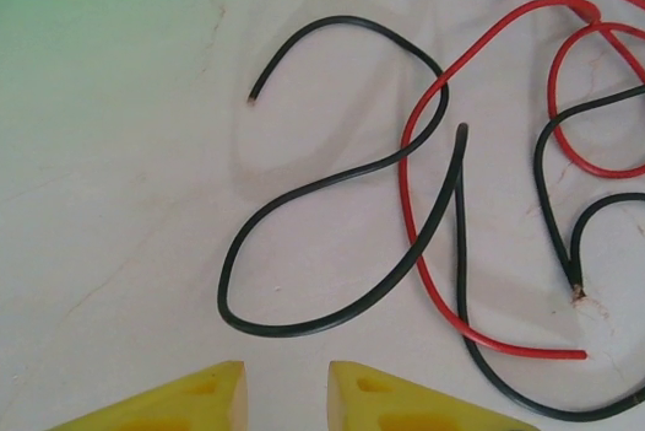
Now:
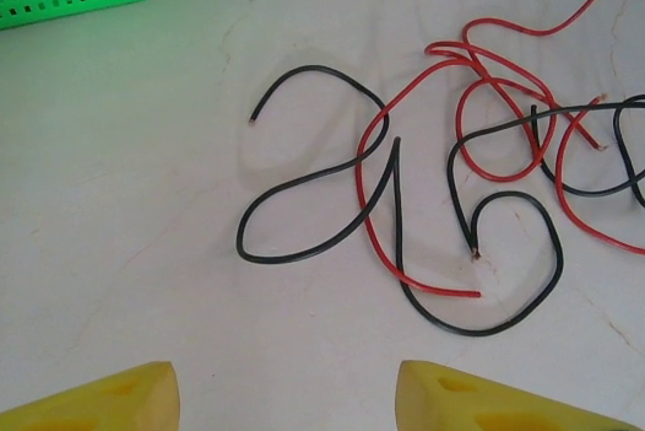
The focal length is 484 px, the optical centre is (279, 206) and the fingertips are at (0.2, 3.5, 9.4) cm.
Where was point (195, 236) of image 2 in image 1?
[167, 270]
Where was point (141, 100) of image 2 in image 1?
[101, 75]
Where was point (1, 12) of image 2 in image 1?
out of view
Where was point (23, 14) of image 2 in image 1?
out of view
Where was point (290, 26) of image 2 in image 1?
out of view
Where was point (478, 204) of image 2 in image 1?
[582, 214]
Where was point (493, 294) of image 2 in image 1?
[605, 352]
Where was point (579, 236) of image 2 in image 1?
out of view
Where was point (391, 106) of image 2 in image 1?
[452, 71]
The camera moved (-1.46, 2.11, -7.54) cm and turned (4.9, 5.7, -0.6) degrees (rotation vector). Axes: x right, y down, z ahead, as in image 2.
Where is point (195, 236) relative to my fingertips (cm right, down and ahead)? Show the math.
Match in image 1: (167, 270)
Lens distortion: small
Corrected for the turn = (167, 270) rotated by (-4.9, -5.7, 0.6) degrees = (112, 314)
Shift in x = 112 − 195 = -83 px
Pixels from centre = 112 − 279 = -167 px
Depth = (focal length × move right − pixels from centre × move ahead) ÷ shift = (484 × (-1.46) − (-167) × (-7.54)) ÷ (-83) = (-706.64 − 1259.18) ÷ (-83) = -1965.82 ÷ (-83) = 23.7 cm
Right of the camera = (x − centre x) × depth ÷ focal length = (195 − 279) × 23.7 ÷ 484 = -4.1 cm
Down from the camera = (y − centre y) × depth ÷ focal length = (236 − 206) × 23.7 ÷ 484 = 1.5 cm
From the fingertips = (right, down, depth) − fingertips = (-4.1, 1.5, 23.7) − (0.2, 3.5, 9.4) = (-4.3, -2.0, 14.3) cm
Between the fingers? no
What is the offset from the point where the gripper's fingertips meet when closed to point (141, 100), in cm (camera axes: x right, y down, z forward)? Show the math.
Match in image 1: (101, 75)
Lens distortion: small
Corrected for the turn = (101, 75) rotated by (-4.9, -5.7, 0.6) degrees = (49, 112)
Shift in x = 49 − 141 = -92 px
Pixels from centre = 49 − 279 = -230 px
Depth = (focal length × move right − pixels from centre × move ahead) ÷ shift = (484 × (-1.46) − (-230) × (-7.54)) ÷ (-92) = (-706.64 − 1734.2) ÷ (-92) = -2440.84 ÷ (-92) = 26.5 cm
Right of the camera = (x − centre x) × depth ÷ focal length = (141 − 279) × 26.5 ÷ 484 = -7.6 cm
Down from the camera = (y − centre y) × depth ÷ focal length = (100 − 206) × 26.5 ÷ 484 = -5.8 cm
From the fingertips = (right, down, depth) − fingertips = (-7.6, -5.8, 26.5) − (0.2, 3.5, 9.4) = (-7.8, -9.3, 17.1) cm
Between the fingers? no
